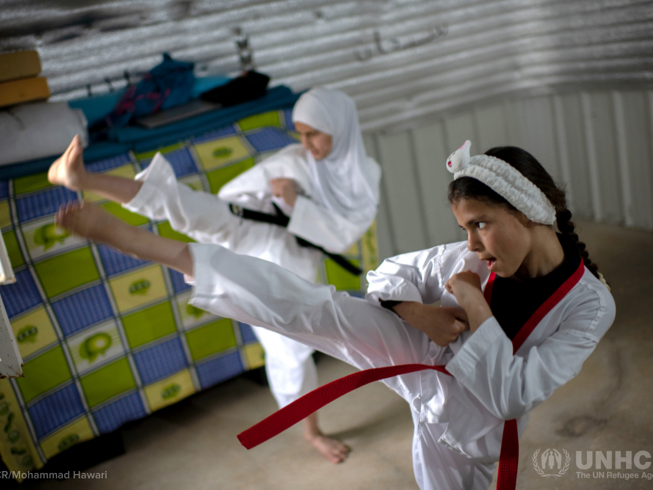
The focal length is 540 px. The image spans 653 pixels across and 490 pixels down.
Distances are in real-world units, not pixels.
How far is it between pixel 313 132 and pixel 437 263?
105 cm

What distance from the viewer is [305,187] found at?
7.78ft

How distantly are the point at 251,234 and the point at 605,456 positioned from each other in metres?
1.68

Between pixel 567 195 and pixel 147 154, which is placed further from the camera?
pixel 567 195

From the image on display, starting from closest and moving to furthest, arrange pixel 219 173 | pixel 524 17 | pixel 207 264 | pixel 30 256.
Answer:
pixel 207 264
pixel 30 256
pixel 219 173
pixel 524 17

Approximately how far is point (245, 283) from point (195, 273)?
0.11 m

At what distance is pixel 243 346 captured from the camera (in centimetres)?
285

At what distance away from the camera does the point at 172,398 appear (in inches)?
105

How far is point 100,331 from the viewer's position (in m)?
2.44

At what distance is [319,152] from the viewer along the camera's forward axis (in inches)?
94.0

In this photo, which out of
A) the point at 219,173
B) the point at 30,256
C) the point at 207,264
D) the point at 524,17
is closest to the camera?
the point at 207,264

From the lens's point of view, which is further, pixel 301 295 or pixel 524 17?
pixel 524 17

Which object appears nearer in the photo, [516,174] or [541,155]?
[516,174]

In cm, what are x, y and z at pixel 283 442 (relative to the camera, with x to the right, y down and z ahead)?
(-21, 95, 261)

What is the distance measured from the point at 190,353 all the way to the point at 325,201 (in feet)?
3.42

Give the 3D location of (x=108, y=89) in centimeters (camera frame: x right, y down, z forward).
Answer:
(-123, -87, 303)

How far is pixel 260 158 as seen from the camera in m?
2.80

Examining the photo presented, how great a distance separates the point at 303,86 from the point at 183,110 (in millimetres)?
1056

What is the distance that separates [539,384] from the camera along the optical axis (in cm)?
121

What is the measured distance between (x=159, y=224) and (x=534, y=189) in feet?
5.95

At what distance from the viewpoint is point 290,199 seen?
2.29 meters

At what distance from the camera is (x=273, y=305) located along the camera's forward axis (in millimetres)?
1283

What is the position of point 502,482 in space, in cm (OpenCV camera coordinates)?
(44, 59, 136)
